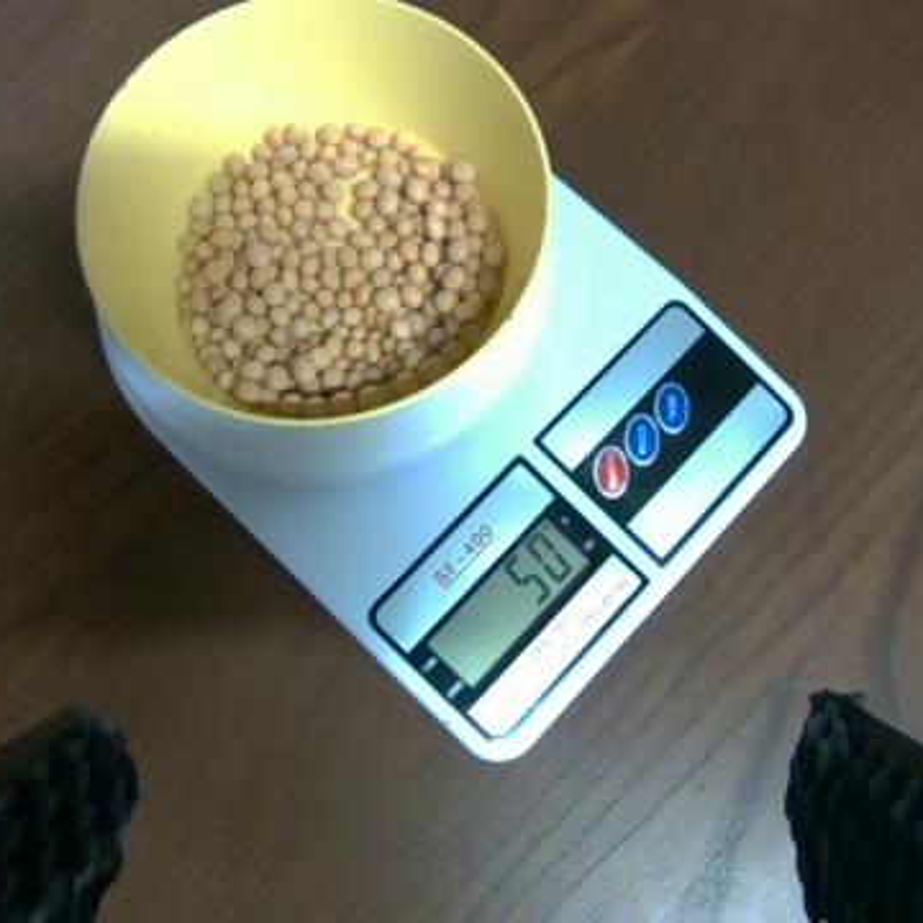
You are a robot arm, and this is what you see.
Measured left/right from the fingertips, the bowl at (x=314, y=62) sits 1.7 inches left.
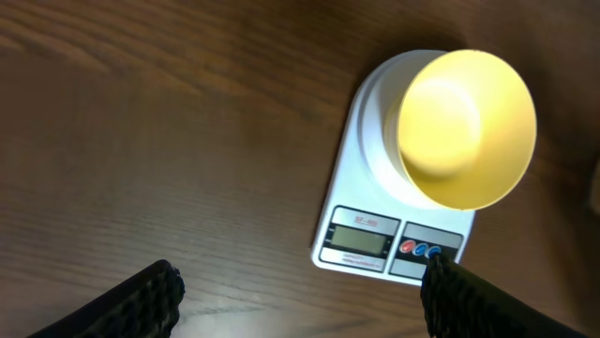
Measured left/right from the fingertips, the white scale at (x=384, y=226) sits 3.1 inches right.
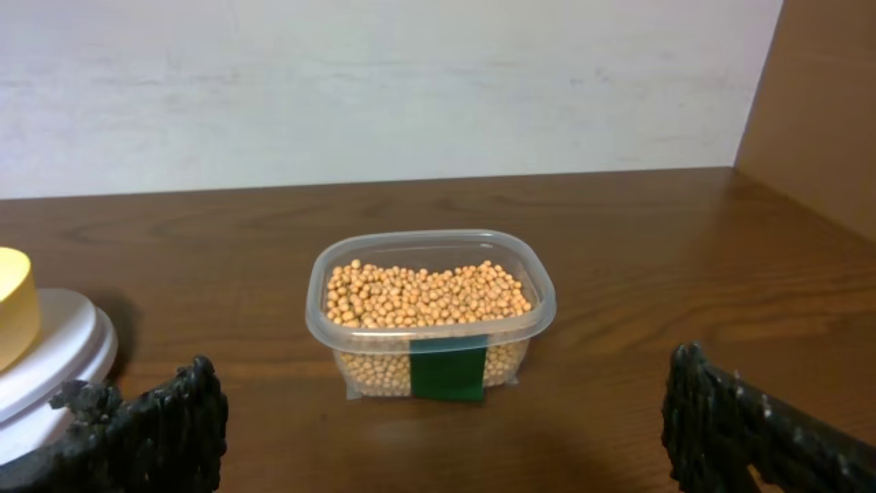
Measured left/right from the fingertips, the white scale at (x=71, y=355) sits 9.2 inches left.
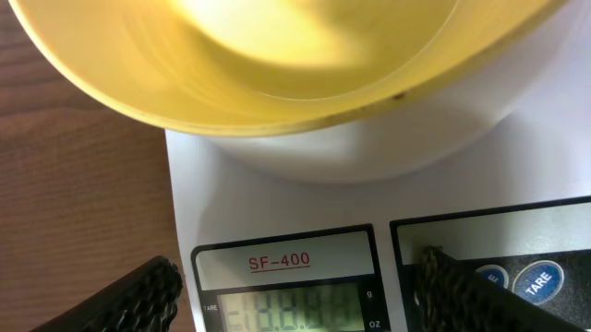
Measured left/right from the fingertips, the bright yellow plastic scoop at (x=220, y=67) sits 0.9 inches left.
